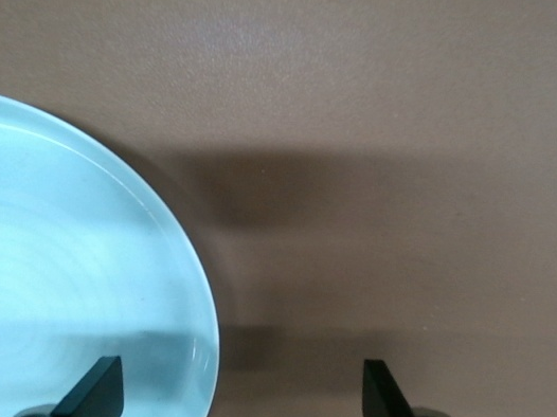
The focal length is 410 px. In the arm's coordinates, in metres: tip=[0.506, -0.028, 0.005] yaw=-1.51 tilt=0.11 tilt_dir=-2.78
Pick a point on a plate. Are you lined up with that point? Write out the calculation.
Plate: pixel (65, 267)
Going straight down, the gripper lands at: (247, 358)
Gap right in the picture ≈ -0.070 m
Gap up in the picture ≈ 0.042 m
Picture right, in the arm's axes = (cos(yaw), sin(yaw)) = (cos(-1.51), sin(-1.51)) = (0.061, -0.998)
Picture up, in the arm's axes = (-sin(yaw), cos(yaw)) = (0.998, 0.061)
Move = gap right × picture right + gap up × picture up = -0.070 × (0.061, -0.998) + 0.042 × (0.998, 0.061) = (0.038, 0.072) m
New position = tip + move = (0.506, -0.028) + (0.038, 0.072) = (0.544, 0.044) m
Length of the move = √(0.038² + 0.072²) = 0.081 m
Lined up (within 0.02 m)? 0.081 ≥ 0.02, so no
